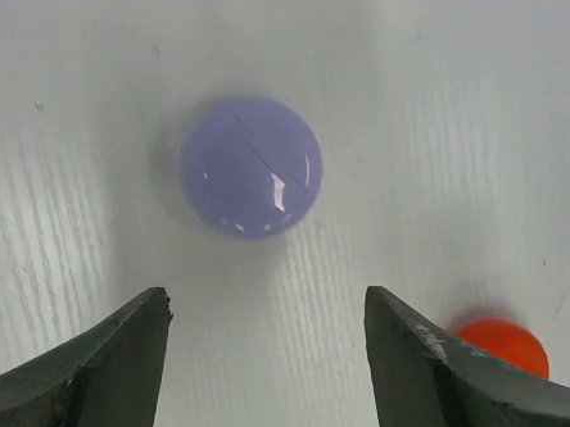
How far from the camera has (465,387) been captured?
7.7 centimetres

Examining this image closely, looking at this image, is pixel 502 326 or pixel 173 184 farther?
pixel 502 326

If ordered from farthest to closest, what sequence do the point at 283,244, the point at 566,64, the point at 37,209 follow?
the point at 566,64
the point at 283,244
the point at 37,209

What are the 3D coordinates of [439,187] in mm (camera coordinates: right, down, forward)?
(63, -10, 206)

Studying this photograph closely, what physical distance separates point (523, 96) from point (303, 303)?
124mm

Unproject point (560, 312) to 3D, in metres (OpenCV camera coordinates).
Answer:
(0.126, 0.045, 0.229)

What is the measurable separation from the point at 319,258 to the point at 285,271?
1.4 cm

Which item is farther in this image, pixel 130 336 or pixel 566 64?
pixel 566 64

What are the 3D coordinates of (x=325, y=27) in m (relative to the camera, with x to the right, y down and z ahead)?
(0.015, -0.068, 0.187)

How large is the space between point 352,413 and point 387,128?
119 mm

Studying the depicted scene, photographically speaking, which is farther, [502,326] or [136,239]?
[502,326]

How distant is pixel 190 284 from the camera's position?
0.609 feet

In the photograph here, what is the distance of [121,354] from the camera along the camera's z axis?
100 millimetres

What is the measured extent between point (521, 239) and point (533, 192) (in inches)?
0.80

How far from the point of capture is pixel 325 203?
195mm

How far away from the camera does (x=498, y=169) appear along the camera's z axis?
0.212 meters

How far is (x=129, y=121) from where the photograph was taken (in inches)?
6.85

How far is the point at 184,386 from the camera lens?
190 mm

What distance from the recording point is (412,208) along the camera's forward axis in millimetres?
204

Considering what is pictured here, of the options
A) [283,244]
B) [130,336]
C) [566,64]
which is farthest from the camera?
[566,64]

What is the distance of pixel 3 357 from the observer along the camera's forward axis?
172 millimetres

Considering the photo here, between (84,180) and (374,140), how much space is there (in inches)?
4.26

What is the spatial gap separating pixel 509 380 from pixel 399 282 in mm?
126
